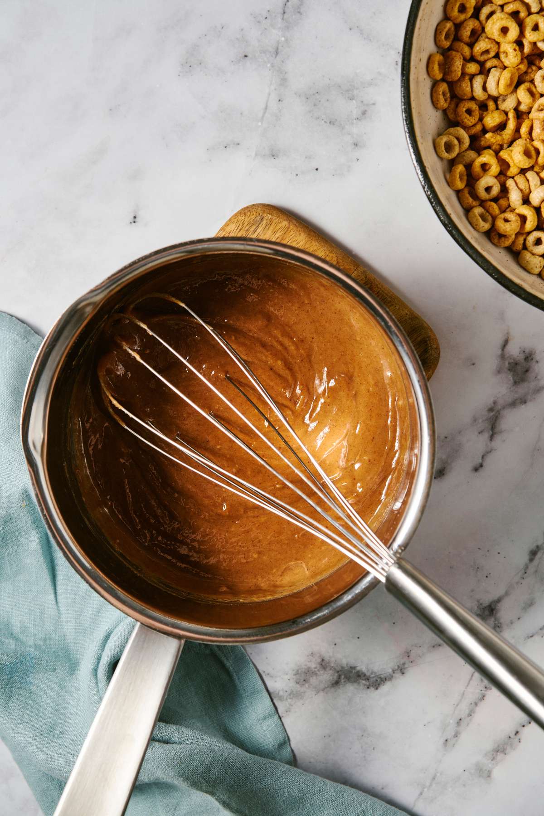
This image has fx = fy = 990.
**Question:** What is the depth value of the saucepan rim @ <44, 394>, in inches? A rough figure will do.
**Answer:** 17

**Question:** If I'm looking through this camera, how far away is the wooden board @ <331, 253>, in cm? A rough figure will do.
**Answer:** 50

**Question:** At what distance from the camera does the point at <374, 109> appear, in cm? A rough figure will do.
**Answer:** 53

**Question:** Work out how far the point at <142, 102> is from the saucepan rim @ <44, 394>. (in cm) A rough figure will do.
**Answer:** 20

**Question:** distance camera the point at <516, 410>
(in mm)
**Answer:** 537

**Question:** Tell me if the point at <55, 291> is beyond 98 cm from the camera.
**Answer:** nope

